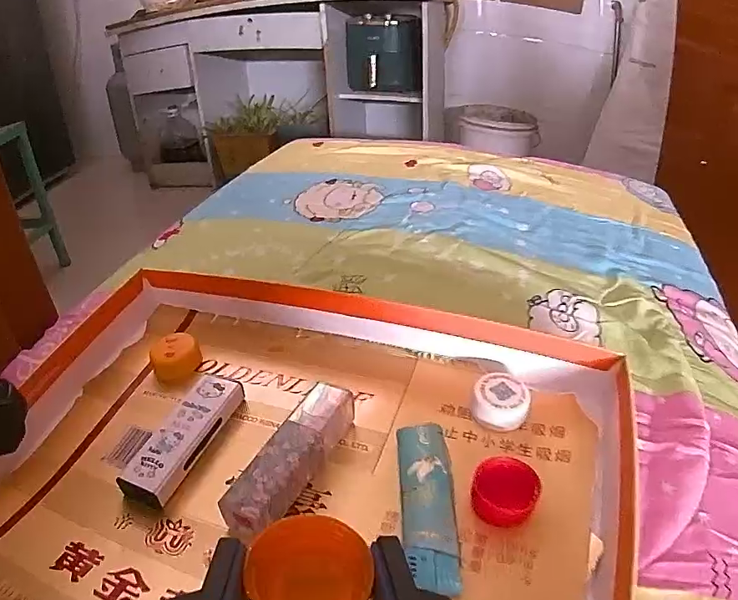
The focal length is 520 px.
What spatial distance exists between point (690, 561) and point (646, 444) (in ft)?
0.229

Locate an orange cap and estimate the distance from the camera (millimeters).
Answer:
[310, 576], 97 millimeters

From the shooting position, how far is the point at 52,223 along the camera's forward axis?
1456 millimetres

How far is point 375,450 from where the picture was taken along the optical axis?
9.08 inches

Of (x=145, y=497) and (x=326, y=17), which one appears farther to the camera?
(x=326, y=17)

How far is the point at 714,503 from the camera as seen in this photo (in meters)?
0.201

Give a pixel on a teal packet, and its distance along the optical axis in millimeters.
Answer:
(426, 496), 195 millimeters

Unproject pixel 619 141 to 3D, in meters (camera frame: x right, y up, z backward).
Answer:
(0.717, 0.490, -1.314)

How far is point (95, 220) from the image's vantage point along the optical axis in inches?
73.12

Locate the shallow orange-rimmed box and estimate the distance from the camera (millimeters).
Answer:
[622, 472], 195 millimeters

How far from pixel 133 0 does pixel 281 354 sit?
2568 millimetres

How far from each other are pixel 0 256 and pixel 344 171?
364 millimetres

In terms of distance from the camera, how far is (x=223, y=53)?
5.844 feet

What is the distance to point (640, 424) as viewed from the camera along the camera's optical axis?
9.72 inches

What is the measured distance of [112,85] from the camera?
197.5 cm

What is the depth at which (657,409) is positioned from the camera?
253mm

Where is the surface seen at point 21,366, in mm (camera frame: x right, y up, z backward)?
(-237, -34, -292)

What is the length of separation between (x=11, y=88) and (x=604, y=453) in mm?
2818

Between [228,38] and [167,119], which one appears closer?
[228,38]

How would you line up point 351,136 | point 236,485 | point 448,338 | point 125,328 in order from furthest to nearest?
point 351,136 → point 125,328 → point 448,338 → point 236,485
